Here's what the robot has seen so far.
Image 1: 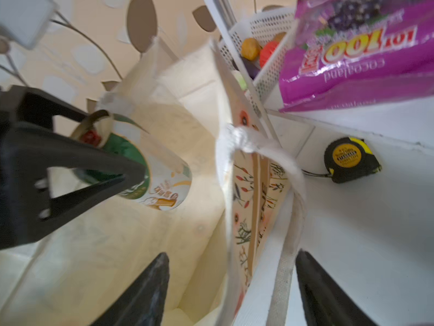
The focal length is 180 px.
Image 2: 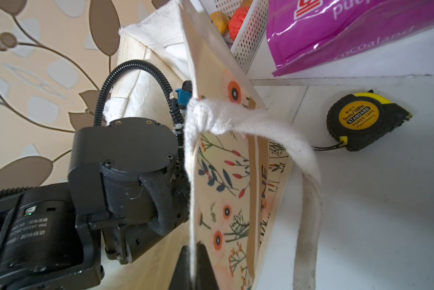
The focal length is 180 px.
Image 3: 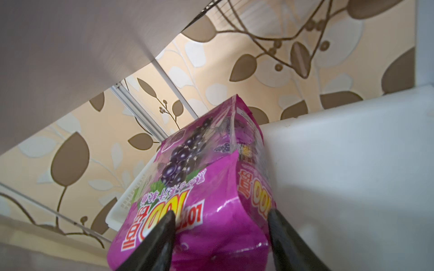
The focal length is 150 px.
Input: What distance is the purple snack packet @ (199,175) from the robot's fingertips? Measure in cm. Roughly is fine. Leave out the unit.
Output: 3
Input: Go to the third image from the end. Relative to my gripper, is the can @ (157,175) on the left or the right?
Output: left
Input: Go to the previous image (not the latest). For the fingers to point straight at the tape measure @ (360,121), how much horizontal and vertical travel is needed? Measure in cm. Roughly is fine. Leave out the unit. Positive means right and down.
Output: [+23, -2]
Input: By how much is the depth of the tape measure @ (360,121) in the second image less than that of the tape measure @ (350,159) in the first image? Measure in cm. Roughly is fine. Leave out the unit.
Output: 6
